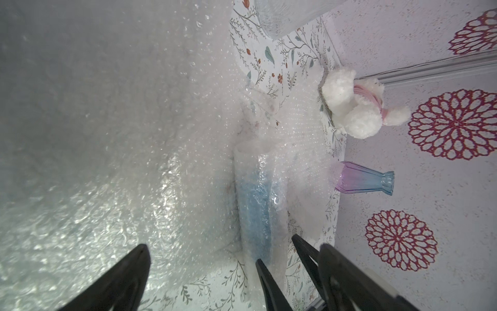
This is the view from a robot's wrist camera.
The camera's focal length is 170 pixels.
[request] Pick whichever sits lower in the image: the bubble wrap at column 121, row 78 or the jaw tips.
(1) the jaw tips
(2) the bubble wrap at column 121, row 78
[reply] (1)
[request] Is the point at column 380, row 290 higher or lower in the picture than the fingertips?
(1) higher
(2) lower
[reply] (2)
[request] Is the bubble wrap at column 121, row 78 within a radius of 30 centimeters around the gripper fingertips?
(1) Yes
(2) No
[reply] (1)
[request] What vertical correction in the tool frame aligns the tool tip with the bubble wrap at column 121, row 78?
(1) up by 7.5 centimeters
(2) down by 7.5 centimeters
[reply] (1)
